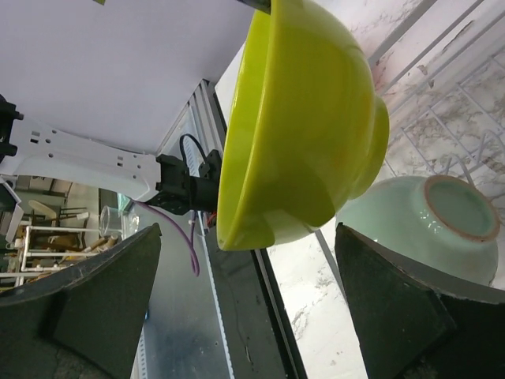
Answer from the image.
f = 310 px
**Question:** is the lime green bowl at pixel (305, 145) on the gripper's right side
**Answer:** yes

**Question:** What's the distance from my viewpoint to the lime green bowl? [cm] No need to be exact. Number only.
**Answer:** 9

